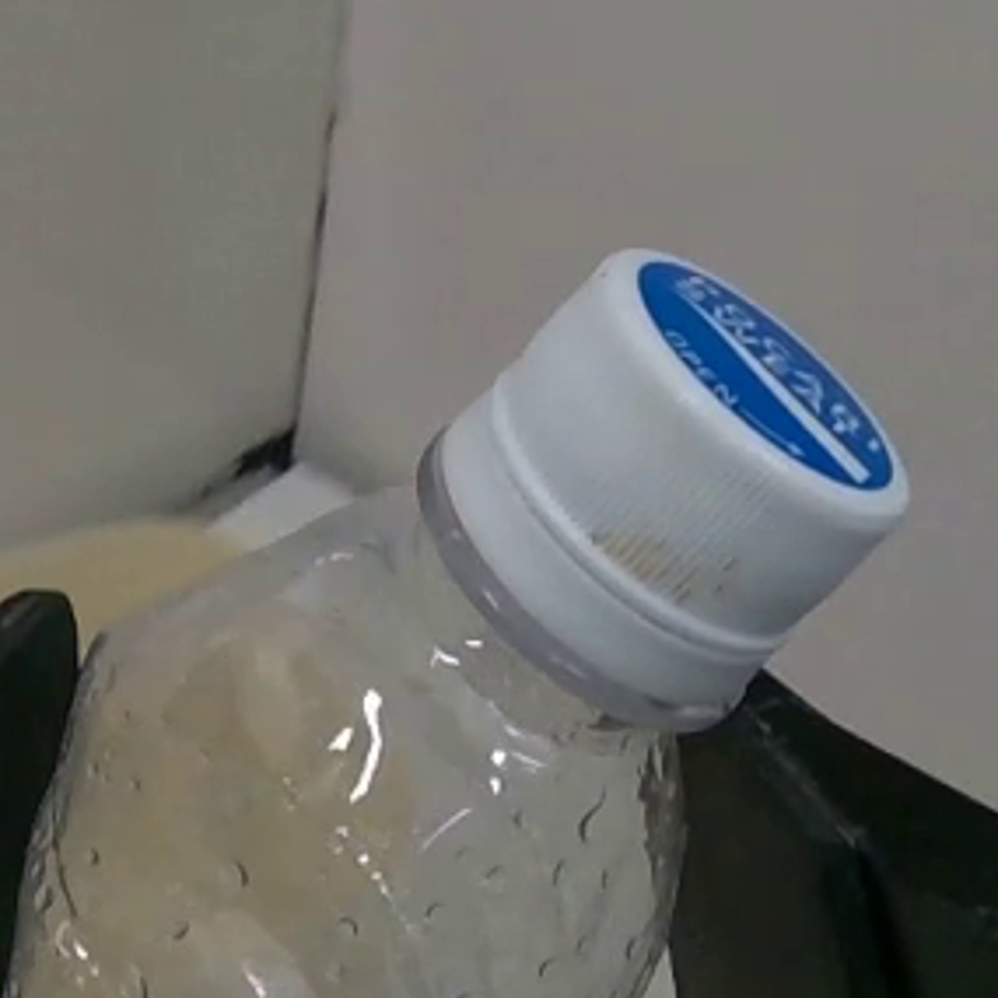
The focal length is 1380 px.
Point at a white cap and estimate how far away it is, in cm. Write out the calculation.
Position in the image: (670, 474)
Opposite edges: (527, 354), (808, 611)
Apparent size = sqrt((808 - 527)**2 + (611 - 354)**2) = 381 px
Real size ~ 2.8 cm
Depth = focal length * real size / apparent size = 1380 * 2.8 / 381 = 10.1 cm
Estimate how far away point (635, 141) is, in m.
0.774
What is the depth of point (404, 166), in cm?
89.1
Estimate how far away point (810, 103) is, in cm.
70.0
